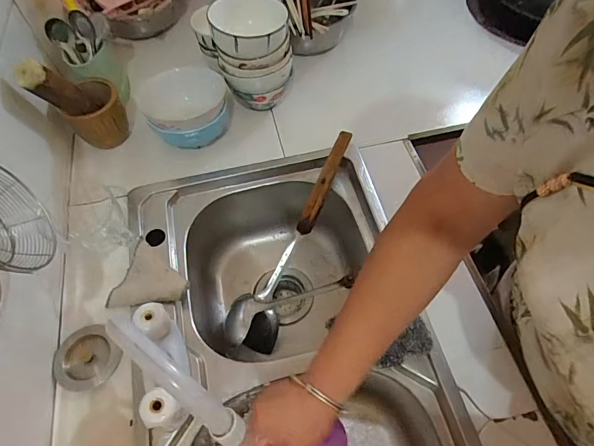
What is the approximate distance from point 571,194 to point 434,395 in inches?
13.61

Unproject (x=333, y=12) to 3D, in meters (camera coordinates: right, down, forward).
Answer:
(0.074, -0.425, 0.808)

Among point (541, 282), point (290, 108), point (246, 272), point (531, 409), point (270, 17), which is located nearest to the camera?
point (541, 282)

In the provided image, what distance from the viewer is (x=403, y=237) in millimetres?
390

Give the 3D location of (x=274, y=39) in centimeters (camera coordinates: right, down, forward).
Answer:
(-3.6, -28.5, 61.9)

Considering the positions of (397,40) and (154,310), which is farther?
(397,40)

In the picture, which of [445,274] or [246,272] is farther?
[246,272]

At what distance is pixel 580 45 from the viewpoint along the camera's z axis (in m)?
0.23

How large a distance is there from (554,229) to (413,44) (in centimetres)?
94.8

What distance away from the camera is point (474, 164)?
12.85 inches

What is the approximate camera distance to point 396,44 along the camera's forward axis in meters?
1.06

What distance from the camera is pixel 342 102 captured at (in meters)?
1.07

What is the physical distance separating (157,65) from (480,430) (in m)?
0.97

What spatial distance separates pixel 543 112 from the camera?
10.11 inches

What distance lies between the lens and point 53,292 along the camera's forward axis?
1.834 feet

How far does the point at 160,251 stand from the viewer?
0.61 metres

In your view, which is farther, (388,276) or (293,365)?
(293,365)

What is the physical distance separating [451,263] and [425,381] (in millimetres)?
195

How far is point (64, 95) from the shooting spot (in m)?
0.61

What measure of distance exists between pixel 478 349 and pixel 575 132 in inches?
14.89

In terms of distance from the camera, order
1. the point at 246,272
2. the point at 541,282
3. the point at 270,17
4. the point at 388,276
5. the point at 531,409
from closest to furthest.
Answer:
the point at 541,282, the point at 388,276, the point at 531,409, the point at 270,17, the point at 246,272

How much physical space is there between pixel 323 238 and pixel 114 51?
647mm

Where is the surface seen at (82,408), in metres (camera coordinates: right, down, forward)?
(-0.271, 0.235, 0.507)
